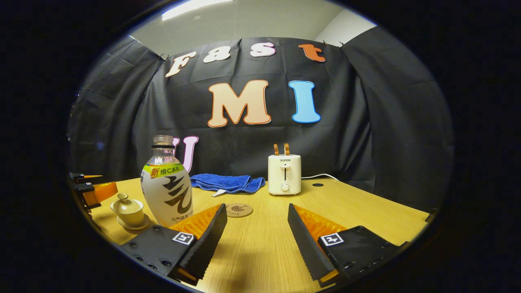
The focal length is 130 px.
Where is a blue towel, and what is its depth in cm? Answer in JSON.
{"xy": [236, 184], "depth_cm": 58.6}
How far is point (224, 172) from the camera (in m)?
0.755
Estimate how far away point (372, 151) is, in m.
0.594
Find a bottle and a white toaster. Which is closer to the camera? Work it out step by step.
Bottle: pixel (165, 178), depth ≈ 11.9 cm
White toaster: pixel (285, 168), depth ≈ 45.4 cm
Comparison: 11.9 < 45.4
Answer: bottle
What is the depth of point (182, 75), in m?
0.774
